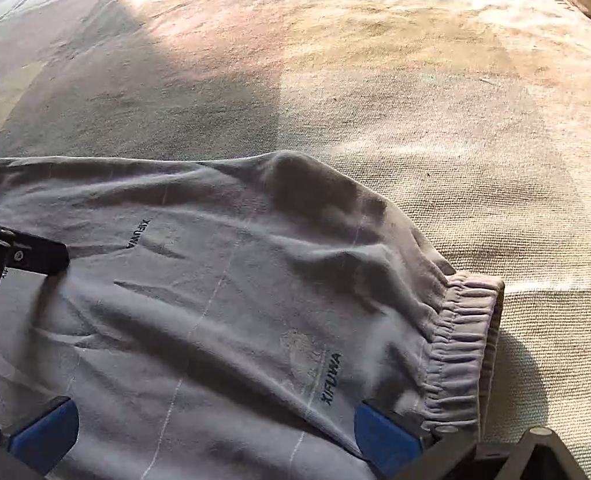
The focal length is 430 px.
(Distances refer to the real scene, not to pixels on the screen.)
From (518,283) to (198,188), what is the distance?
0.16 m

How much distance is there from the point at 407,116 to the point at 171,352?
18.9cm

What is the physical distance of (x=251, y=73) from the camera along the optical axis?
286mm

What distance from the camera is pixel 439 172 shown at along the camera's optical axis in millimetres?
217

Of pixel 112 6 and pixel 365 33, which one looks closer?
pixel 365 33

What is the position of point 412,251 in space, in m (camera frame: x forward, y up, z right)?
(0.174, -0.004, 0.049)

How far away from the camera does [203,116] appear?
0.860 ft

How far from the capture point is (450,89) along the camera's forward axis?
0.853ft

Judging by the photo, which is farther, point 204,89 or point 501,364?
point 204,89

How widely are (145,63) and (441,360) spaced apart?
30.8cm

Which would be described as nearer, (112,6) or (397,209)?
(397,209)

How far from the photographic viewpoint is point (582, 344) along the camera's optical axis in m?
0.15

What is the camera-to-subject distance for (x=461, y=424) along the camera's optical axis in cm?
12.4

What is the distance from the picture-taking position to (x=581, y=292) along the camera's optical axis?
16.9 cm

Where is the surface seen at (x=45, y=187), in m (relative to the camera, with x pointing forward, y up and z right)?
(0.242, 0.039, -0.157)

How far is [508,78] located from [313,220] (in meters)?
0.20

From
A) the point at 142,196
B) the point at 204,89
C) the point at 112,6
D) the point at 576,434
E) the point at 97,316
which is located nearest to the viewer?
the point at 576,434

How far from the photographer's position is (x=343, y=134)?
0.24 metres

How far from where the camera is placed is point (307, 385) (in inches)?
6.01

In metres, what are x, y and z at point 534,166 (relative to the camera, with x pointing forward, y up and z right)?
(0.216, 0.046, 0.137)

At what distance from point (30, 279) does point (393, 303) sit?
0.18 m

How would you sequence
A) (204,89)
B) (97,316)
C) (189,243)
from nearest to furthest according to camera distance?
(97,316) → (189,243) → (204,89)

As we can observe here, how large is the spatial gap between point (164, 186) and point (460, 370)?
0.557ft
